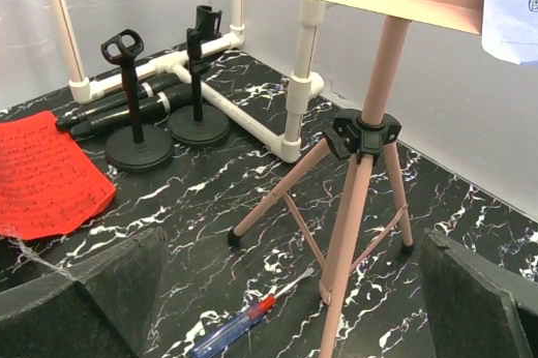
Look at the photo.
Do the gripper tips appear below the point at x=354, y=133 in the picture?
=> yes
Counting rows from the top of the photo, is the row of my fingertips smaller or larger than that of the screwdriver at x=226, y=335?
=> smaller
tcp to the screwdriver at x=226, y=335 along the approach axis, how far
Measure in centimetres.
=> 12.7 centimetres
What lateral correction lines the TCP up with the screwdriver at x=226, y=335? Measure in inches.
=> left: 3.8 inches
